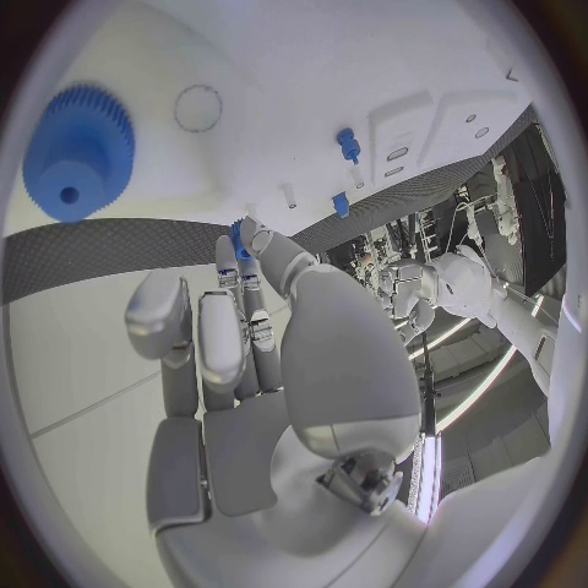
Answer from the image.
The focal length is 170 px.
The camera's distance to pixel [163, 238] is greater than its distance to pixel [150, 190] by six centimetres.
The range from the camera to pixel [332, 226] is thirty-five centimetres.
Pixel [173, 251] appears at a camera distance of eighteen centimetres.
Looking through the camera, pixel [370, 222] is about forty-three centimetres away.
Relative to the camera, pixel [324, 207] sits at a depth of twenty-three centimetres.
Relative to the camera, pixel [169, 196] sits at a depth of nine centimetres.
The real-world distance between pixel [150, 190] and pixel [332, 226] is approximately thirty-three centimetres.
